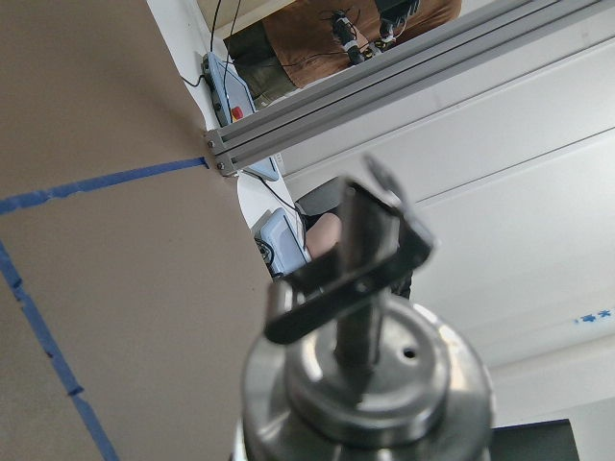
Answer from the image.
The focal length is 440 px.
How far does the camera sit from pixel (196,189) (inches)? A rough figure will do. 22
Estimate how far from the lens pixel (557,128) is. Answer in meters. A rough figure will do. 2.32
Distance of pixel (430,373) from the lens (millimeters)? 169
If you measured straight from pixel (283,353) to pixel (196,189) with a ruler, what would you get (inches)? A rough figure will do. 16
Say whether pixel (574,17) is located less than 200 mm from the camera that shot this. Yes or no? No
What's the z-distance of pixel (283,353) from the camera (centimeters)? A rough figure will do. 19
